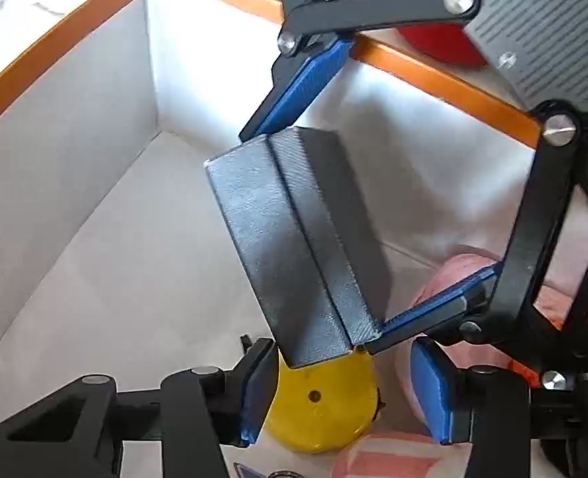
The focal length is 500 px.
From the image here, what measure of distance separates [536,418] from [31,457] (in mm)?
89

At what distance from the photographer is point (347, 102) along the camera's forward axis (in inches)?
7.54

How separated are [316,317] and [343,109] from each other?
0.289ft

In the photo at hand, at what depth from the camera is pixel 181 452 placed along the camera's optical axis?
73mm

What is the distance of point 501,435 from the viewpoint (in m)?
0.072

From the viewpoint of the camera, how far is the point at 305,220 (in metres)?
0.150

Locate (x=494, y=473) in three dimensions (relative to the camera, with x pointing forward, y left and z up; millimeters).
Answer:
(63, -28, -35)

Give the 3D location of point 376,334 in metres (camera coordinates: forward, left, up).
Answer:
(0.149, -0.025, -0.029)

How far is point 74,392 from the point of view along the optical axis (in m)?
0.086

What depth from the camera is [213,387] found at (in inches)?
3.99

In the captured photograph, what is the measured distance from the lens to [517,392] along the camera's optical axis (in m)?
0.085

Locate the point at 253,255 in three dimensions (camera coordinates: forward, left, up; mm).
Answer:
(154, 13, -5)

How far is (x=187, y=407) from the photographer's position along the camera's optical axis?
0.087 metres

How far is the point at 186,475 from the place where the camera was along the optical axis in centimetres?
6.7
